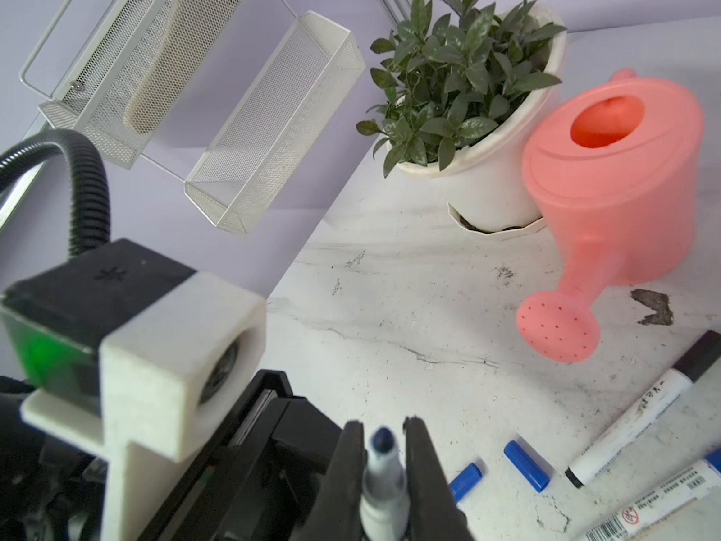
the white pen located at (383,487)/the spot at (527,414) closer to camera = white pen located at (383,487)
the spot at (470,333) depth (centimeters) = 31.9
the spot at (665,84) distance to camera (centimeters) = 16.7
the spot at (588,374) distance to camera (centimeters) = 23.6
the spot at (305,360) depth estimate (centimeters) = 49.3
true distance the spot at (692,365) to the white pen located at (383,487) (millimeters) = 247
